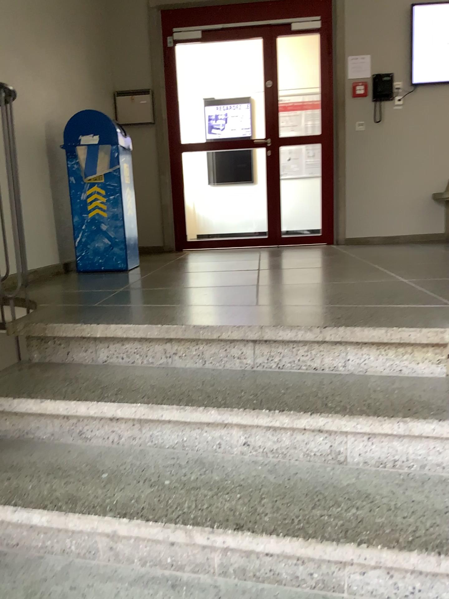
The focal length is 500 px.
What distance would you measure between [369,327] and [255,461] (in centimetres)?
58

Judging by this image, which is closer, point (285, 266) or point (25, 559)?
point (25, 559)

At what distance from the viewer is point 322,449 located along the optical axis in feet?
4.53

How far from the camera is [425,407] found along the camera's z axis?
1373 millimetres

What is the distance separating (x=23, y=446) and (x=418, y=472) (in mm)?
1180

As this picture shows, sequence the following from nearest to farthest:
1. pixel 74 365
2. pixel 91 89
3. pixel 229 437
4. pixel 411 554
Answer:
pixel 411 554
pixel 229 437
pixel 74 365
pixel 91 89

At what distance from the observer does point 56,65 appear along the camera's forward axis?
3.59 meters

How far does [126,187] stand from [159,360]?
2.03 metres

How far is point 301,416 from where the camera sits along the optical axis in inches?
55.1

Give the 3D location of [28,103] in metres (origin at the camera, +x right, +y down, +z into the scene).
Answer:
(-1.22, -1.19, 3.11)

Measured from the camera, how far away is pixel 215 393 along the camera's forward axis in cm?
154

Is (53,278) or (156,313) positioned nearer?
(156,313)

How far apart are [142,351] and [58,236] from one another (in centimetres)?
201

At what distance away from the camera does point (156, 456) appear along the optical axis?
1.46m

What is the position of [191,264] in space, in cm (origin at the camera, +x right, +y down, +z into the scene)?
(-23, -21, 361)

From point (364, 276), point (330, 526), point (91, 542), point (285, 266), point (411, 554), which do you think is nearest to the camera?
point (411, 554)

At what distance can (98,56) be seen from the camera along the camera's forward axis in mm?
4613

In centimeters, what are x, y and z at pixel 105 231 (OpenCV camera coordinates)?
(-83, -43, 347)

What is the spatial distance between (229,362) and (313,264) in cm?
167

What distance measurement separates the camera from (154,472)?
138cm

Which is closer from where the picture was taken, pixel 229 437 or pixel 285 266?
pixel 229 437

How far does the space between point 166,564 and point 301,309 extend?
102 centimetres

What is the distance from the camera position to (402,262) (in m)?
3.21
